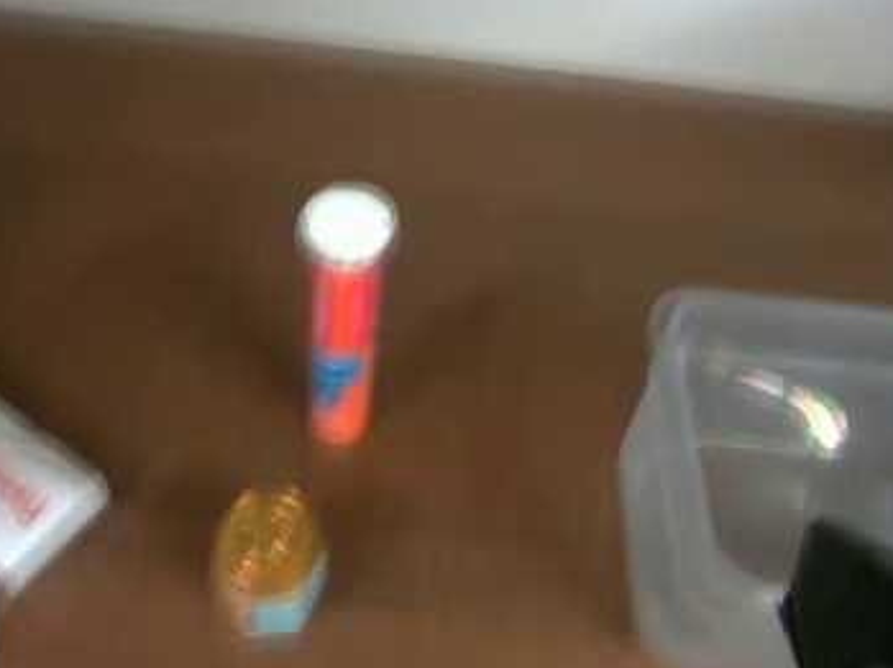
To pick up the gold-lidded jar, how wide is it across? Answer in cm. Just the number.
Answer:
4.2
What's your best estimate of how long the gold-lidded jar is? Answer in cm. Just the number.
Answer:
5.9
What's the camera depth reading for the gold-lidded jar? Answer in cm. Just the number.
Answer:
31.0
